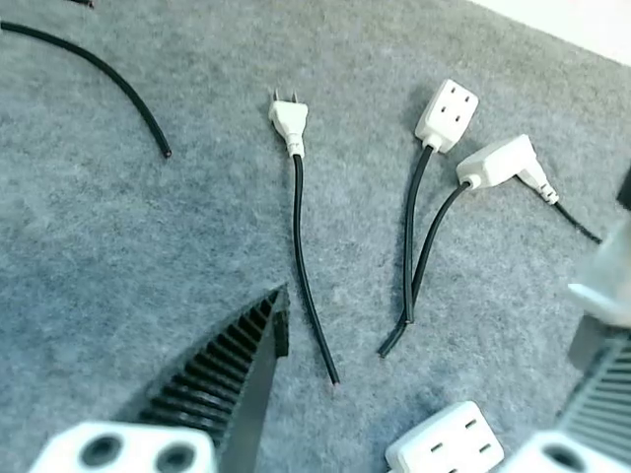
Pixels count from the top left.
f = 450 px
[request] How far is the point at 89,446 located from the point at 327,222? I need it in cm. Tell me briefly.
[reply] 20.7 cm or so.
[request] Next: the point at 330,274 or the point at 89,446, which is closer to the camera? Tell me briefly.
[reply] Looks like the point at 89,446.
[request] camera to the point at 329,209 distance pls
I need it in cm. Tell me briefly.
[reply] Looks like 27.3 cm.
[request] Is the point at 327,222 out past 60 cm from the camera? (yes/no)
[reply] No
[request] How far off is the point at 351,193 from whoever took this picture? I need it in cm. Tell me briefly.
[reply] 27.8 cm or so.
